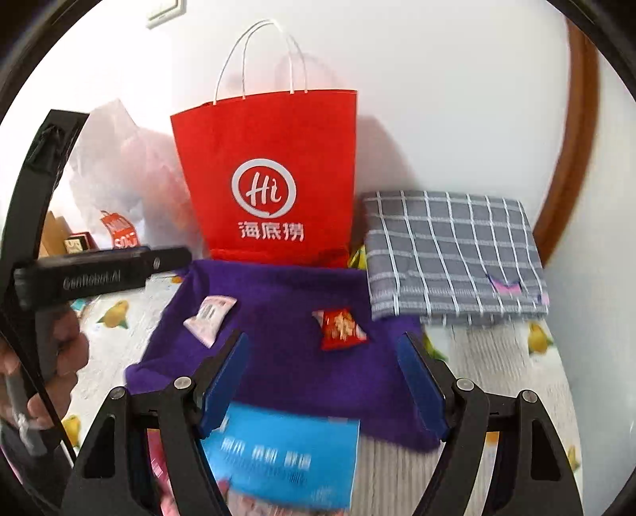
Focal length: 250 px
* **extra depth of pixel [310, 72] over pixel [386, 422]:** 8.5 cm
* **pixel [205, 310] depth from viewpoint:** 30.8 cm
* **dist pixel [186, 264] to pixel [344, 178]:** 19.7 cm
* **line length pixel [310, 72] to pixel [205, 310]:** 38.5 cm
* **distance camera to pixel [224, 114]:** 21.7 cm
